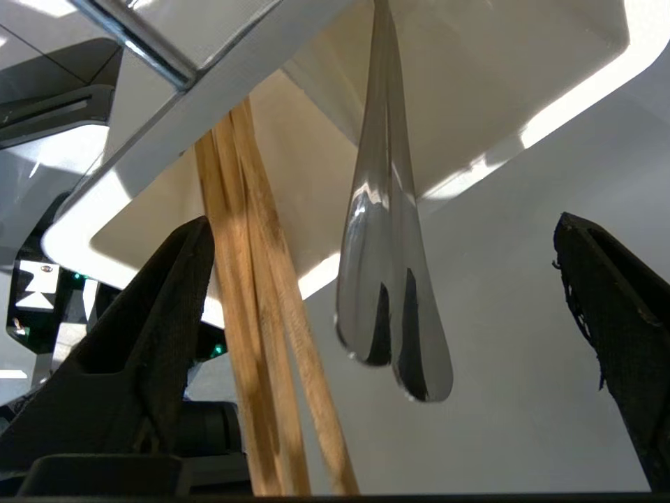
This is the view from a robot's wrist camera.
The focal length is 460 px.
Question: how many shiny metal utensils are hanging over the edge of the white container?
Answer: two

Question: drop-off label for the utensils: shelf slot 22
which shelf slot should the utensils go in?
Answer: slot 22

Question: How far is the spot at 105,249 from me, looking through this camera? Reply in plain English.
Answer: Relative to the camera, the spot at 105,249 sits at a depth of 13.6 cm.

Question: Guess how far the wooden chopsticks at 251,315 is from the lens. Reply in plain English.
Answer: The wooden chopsticks at 251,315 lies at roughly 14.7 cm from the camera.

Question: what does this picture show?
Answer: it's a close-up from a gripper camera of wooden sticks and metal utensils resting in a white container, with the dark gripper fingers on either side.

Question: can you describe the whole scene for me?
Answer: a wrist camera looks at some thin wooden sticks and shiny metal utensils with rounded ends, all leaning over the edge of a white container. dark gripper fingers come in from the left and right sides. a plain grey surface fills the right, and there's some dark equipment with small green lights on the left.

